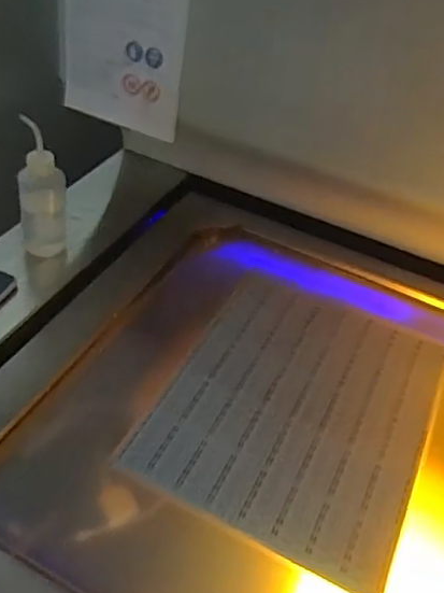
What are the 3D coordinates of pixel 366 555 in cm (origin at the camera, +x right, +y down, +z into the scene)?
(16.7, 30.4, 72.3)

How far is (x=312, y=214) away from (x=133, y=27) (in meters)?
0.491

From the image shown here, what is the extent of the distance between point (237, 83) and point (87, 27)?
254mm

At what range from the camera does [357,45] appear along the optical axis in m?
0.751

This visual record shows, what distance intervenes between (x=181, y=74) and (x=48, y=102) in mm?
412

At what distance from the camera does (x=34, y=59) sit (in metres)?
1.160

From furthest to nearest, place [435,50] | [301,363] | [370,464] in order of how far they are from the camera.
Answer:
[301,363]
[370,464]
[435,50]

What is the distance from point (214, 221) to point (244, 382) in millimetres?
360

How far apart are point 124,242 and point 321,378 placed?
399mm

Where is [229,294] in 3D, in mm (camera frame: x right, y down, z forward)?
(10, -3, 1028)

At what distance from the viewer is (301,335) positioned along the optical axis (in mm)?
988

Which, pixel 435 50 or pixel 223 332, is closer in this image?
pixel 435 50

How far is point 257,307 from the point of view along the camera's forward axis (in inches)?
40.04

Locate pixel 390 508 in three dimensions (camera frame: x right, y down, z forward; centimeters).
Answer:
(20.9, 26.5, 77.4)

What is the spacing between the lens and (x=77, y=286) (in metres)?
0.955

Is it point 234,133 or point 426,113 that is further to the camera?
point 234,133

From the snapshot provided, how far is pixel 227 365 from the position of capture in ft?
3.005

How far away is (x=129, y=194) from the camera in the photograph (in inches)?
49.15

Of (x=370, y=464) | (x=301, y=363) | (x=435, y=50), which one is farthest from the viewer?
(x=301, y=363)

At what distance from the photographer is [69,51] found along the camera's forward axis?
3.080 ft

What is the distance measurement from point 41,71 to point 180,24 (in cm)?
44.2

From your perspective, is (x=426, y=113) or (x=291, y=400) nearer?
(x=426, y=113)

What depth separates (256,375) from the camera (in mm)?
911
